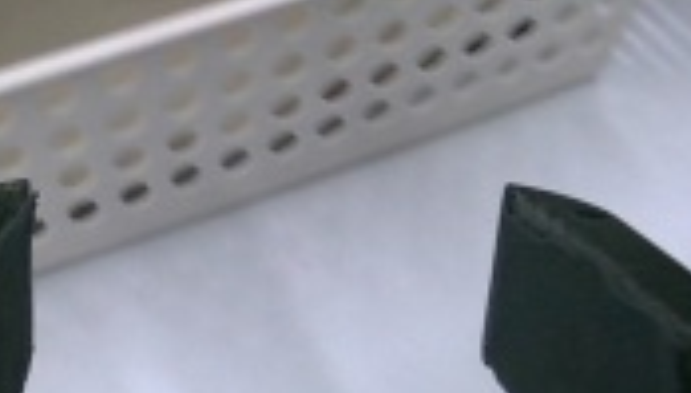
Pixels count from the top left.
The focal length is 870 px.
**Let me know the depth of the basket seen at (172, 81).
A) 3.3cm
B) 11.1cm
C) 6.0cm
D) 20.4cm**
D)

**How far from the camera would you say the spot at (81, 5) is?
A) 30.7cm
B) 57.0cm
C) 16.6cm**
A)

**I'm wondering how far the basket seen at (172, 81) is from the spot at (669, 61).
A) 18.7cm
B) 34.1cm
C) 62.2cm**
A)

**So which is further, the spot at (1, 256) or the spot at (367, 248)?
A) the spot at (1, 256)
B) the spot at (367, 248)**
B)

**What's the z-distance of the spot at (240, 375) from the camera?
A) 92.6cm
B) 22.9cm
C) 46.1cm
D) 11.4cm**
B)

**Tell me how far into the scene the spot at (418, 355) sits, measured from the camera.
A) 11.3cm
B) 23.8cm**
B)

